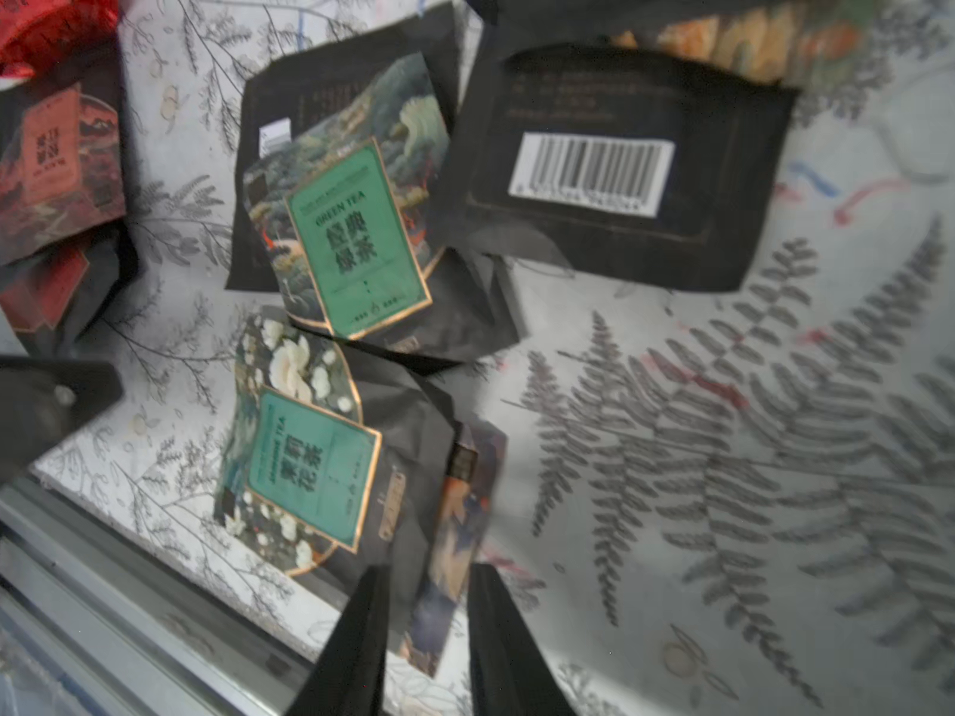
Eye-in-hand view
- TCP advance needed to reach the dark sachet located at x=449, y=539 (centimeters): 2.5
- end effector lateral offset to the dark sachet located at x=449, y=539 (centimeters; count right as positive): 0.6
